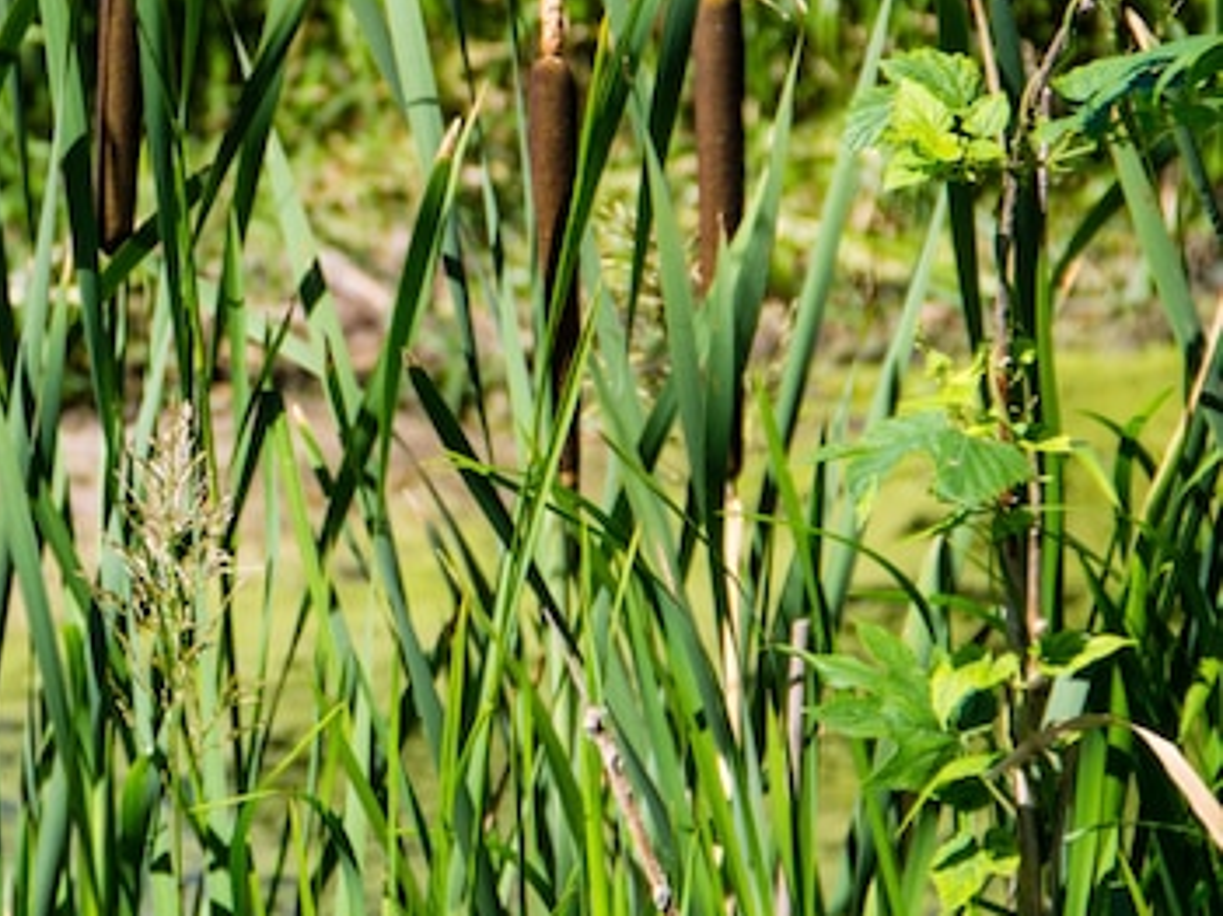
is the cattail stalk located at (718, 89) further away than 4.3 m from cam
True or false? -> False.
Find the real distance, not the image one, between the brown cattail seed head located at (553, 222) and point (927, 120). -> Approx. 0.15 m.
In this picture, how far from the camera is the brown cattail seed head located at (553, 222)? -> Approx. 1.91 m.
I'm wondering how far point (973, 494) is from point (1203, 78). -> Approx. 0.18 m.
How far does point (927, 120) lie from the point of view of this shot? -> Approx. 1.87 m.
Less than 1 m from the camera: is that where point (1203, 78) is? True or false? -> False.
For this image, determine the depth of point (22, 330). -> Approx. 1.95 m.
